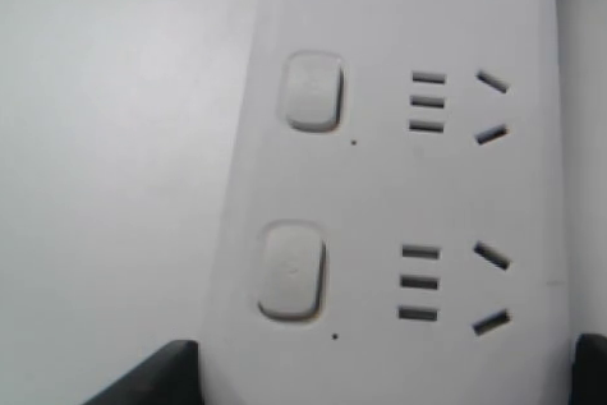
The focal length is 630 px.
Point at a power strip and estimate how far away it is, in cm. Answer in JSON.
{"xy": [386, 326], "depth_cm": 10.6}
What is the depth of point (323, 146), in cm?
12.0
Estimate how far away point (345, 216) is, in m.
0.114
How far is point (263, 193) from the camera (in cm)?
11.5
